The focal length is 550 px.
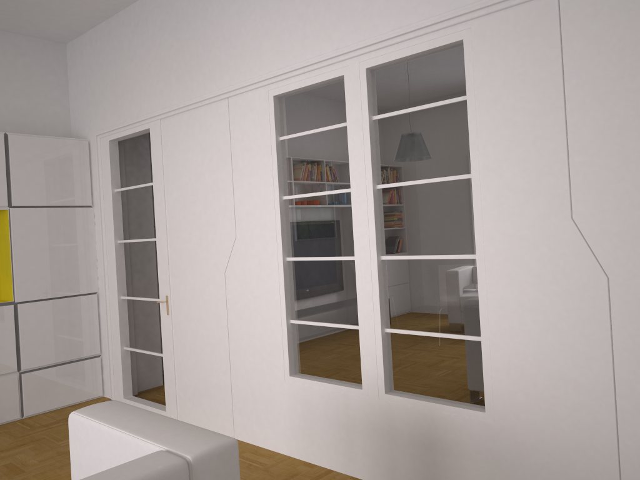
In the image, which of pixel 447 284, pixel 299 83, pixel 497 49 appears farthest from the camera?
pixel 299 83

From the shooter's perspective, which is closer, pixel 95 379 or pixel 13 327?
pixel 13 327

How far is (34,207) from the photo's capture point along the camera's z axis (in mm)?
4942

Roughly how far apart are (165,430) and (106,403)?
1.55ft

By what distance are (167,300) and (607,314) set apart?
3292 millimetres

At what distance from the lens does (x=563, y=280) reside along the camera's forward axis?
2.45 m

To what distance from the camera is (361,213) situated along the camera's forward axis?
318cm

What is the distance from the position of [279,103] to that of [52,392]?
11.1ft

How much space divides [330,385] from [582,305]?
1586 millimetres

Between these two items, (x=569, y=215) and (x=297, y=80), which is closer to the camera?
(x=569, y=215)

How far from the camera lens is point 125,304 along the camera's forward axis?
5125mm

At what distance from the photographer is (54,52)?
5.50m

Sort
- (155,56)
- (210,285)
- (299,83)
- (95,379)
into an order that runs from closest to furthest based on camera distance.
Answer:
(299,83), (210,285), (155,56), (95,379)

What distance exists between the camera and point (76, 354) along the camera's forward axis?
514 cm

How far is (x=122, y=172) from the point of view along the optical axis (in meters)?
5.33

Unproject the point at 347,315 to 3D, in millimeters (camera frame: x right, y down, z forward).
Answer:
(168, 524, 3338)

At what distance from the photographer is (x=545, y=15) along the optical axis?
2463 mm

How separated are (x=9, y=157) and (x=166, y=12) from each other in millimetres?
1872

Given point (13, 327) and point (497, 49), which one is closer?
point (497, 49)

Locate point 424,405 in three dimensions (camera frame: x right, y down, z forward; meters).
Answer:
(0.56, 0.95, 2.95)

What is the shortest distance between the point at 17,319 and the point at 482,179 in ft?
13.6

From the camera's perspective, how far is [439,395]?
2.94 meters

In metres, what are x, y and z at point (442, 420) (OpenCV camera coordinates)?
(0.64, 1.00, 2.88)
